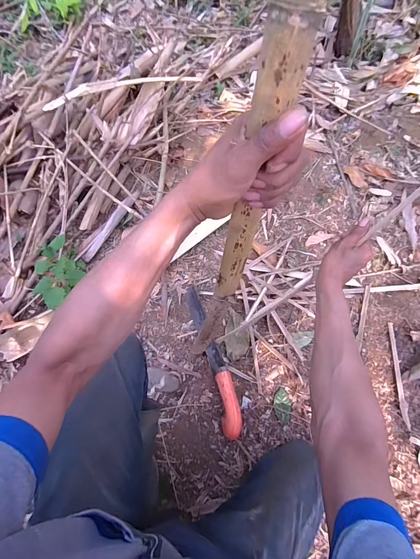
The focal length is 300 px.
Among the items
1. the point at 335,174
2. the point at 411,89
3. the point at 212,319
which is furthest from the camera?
the point at 411,89

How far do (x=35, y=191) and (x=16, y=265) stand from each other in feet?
0.82

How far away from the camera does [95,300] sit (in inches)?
10.89

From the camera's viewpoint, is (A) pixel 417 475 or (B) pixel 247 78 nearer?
(A) pixel 417 475

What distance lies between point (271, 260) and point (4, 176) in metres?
0.82

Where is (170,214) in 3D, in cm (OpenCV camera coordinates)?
(-3.5, -5.7, 26.0)

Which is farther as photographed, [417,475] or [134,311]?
[417,475]

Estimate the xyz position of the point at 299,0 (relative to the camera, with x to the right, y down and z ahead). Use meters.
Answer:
(0.045, -0.140, 0.149)

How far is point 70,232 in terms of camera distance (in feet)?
3.10

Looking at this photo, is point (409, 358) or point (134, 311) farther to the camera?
point (409, 358)

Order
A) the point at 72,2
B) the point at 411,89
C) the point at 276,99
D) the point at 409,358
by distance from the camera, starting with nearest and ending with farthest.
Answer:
the point at 276,99, the point at 409,358, the point at 411,89, the point at 72,2

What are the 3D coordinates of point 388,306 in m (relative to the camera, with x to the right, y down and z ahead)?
(0.488, 0.075, 0.817)

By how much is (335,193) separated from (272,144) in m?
0.86

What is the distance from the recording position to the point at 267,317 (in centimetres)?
82.1

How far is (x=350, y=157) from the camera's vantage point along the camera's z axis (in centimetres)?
101.3

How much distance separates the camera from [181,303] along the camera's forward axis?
84.8 cm

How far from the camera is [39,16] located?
4.398 ft

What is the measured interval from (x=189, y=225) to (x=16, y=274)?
0.78 m

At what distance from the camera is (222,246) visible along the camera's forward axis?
0.91 meters

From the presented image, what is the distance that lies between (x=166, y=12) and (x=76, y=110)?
2.717ft

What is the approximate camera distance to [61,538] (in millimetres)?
211

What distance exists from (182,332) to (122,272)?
568mm

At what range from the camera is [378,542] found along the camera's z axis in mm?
233
